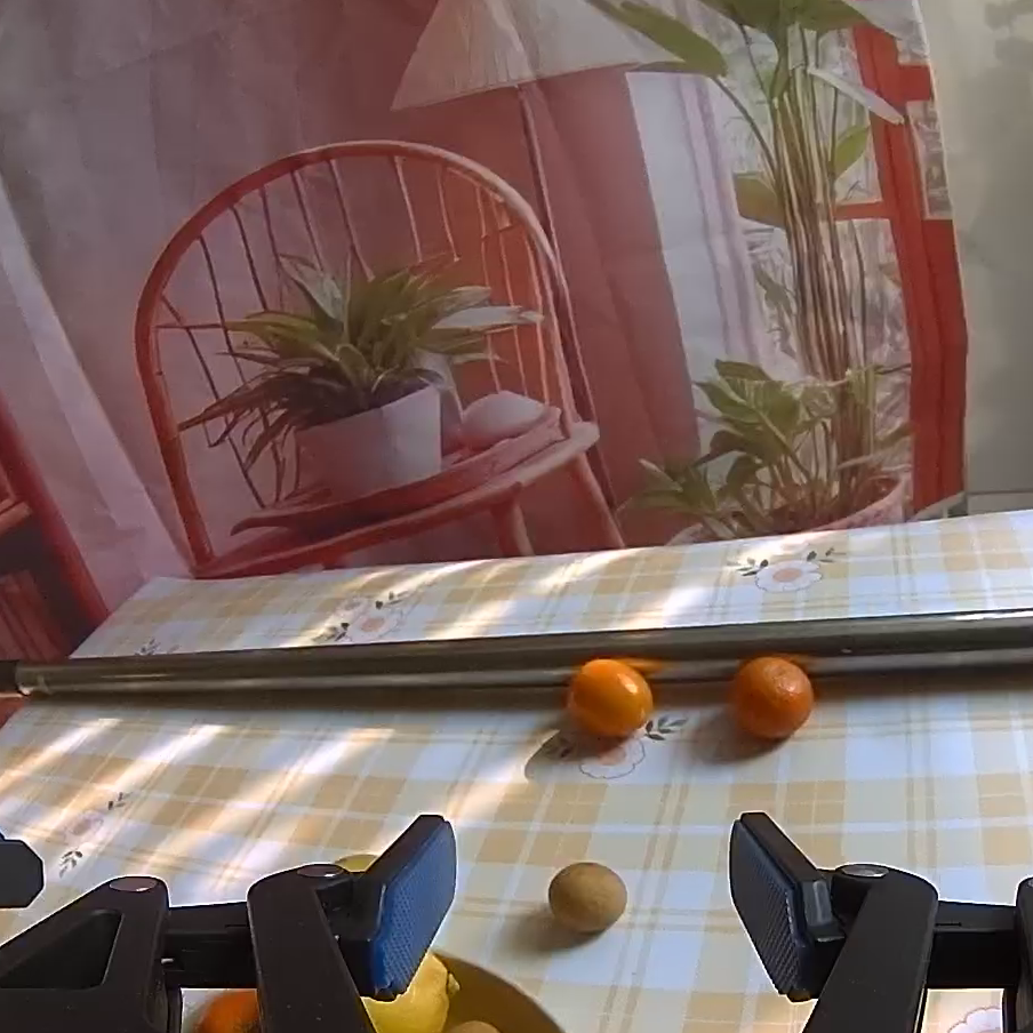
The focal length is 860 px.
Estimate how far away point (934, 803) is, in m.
0.319
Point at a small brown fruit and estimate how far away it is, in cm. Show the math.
Pixel: (586, 897)
Edge pixels: (558, 871), (612, 926)
Size in the image = sqrt((612 - 558)^2 + (926 - 871)^2) = 77 px
Real size: about 2.9 cm
Depth = focal length * real size / size in the image = 860 * 2.9 / 77 = 32.4 cm
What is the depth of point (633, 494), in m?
0.913
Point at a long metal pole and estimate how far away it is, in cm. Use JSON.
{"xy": [858, 638], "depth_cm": 38.0}
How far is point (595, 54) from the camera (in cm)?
66.3
